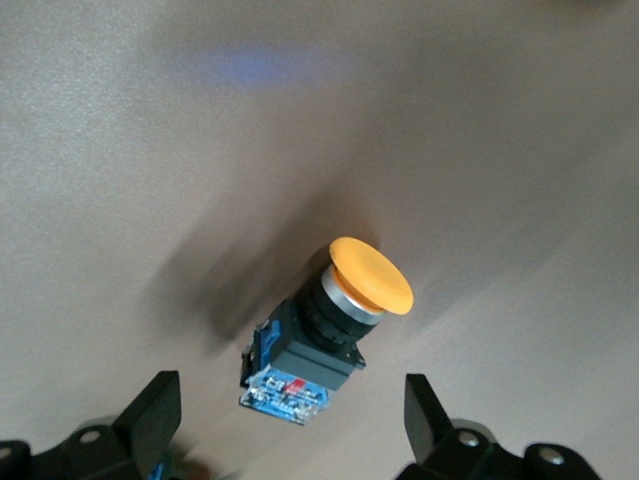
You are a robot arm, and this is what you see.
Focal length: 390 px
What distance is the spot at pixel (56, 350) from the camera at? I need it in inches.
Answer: About 6.4 inches.
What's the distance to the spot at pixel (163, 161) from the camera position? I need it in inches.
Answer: About 5.4 inches.
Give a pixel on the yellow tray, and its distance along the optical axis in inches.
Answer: No yellow tray in this image.
